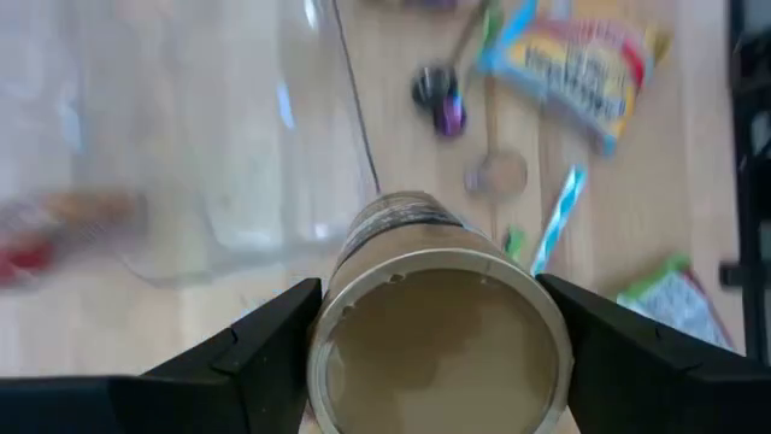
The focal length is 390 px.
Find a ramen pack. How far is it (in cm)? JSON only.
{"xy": [580, 62], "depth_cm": 32.9}
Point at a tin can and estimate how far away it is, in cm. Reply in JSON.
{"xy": [440, 357], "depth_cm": 8.1}
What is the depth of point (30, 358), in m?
0.336
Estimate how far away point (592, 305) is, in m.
0.083
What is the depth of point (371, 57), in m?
0.349
